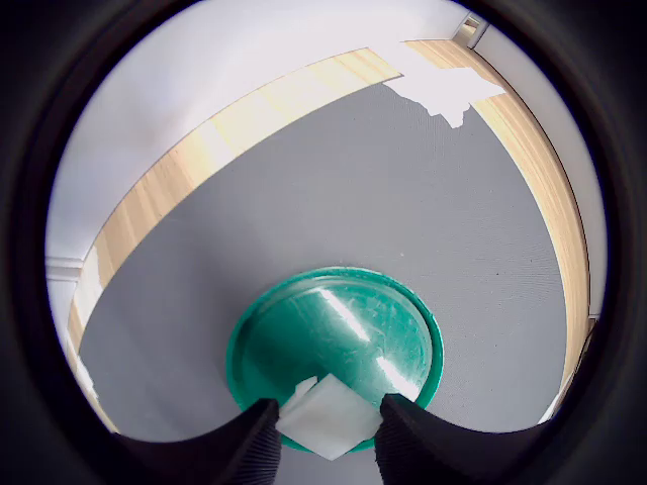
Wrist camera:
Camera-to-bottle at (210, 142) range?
not in this picture
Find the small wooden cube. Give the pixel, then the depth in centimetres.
can't see any small wooden cube
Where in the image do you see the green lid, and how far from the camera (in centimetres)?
(334, 333), 10.3 centimetres
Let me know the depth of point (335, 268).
about 10.3 centimetres
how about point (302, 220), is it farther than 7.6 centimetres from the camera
yes
